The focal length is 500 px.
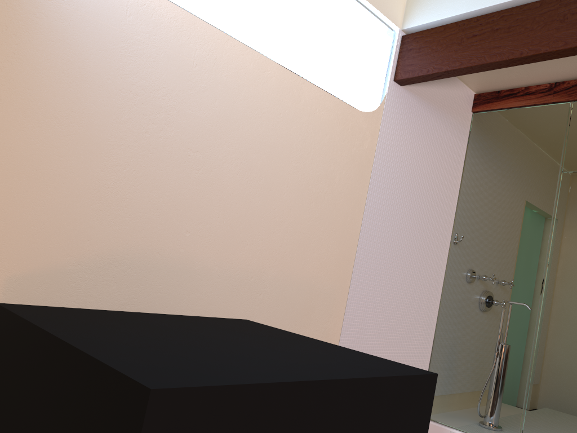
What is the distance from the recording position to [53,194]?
168cm

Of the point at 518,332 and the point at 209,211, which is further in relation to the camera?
the point at 518,332

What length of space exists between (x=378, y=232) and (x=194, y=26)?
1570 mm

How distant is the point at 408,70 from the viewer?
2950 millimetres

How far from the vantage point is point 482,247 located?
345 centimetres

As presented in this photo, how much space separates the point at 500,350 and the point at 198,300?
7.01ft

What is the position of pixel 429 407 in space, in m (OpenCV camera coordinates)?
(0.38, 0.46, 1.33)

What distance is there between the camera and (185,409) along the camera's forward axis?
2.57 feet

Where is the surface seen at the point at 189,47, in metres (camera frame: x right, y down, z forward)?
(-0.40, -0.77, 2.02)

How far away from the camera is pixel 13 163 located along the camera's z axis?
1.59 meters

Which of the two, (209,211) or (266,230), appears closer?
(209,211)

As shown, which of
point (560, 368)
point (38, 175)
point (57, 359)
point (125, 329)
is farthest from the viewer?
point (560, 368)

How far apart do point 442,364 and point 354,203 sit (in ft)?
4.81

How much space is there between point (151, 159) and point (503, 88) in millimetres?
2776

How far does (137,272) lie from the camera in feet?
6.29

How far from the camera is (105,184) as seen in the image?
1.80 metres

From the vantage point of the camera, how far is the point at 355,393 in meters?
1.09

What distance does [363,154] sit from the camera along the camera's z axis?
2846mm

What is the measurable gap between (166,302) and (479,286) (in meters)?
2.28

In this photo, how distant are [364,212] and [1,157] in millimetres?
1882

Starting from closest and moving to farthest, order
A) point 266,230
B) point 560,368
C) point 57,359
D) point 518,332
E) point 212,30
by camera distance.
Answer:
point 57,359
point 212,30
point 266,230
point 560,368
point 518,332

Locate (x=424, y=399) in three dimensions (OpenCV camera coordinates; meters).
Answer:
(0.36, 0.43, 1.31)

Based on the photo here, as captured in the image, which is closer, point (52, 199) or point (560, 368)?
point (52, 199)
